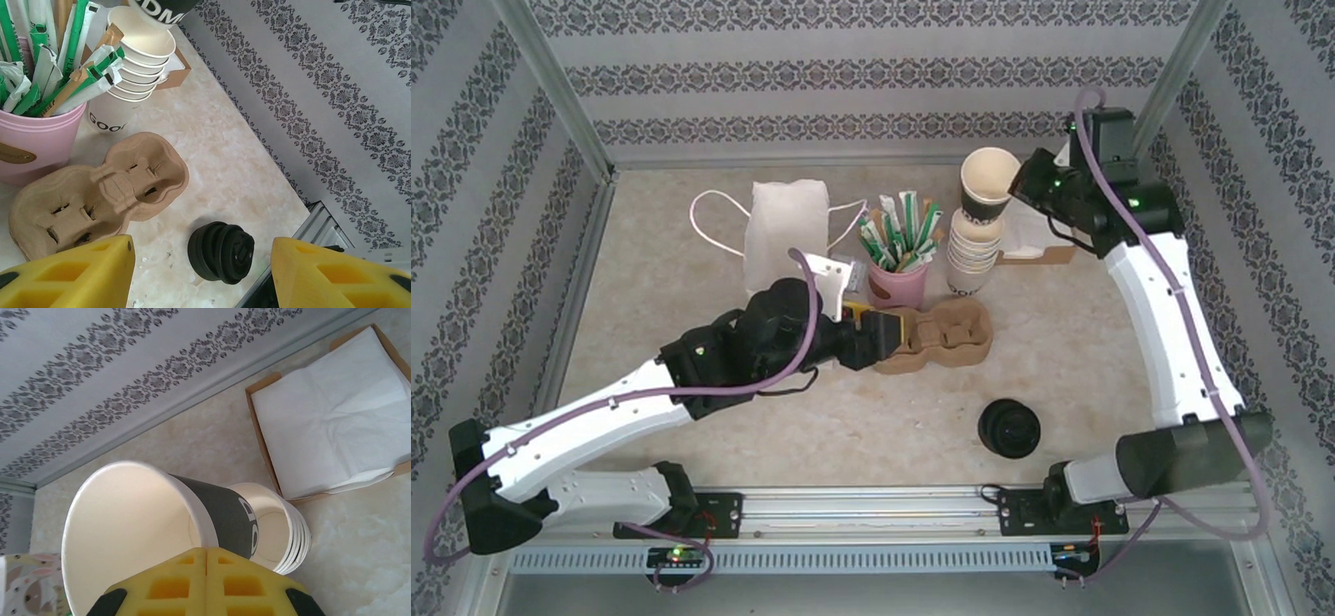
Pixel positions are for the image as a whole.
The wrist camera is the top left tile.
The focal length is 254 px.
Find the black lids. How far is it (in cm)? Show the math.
Pixel: (221, 252)
Edge pixels: (187, 246), (252, 258)
Apparent size = √((252 - 187)² + (258 - 246)²) = 66 px
Real size ≈ 10.6 cm
Distance from the camera = focal length × real size / apparent size = 254 × 10.6 / 66 = 40.8 cm
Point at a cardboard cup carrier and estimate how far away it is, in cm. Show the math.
Pixel: (103, 192)
Edge pixels: (13, 238), (181, 159)
Apparent size = √((181 - 13)² + (238 - 159)²) = 186 px
Real size ≈ 21.3 cm
Distance from the camera = focal length × real size / apparent size = 254 × 21.3 / 186 = 29.1 cm
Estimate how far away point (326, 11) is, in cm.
54.4
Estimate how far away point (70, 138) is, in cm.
29.5
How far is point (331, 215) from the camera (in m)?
0.675
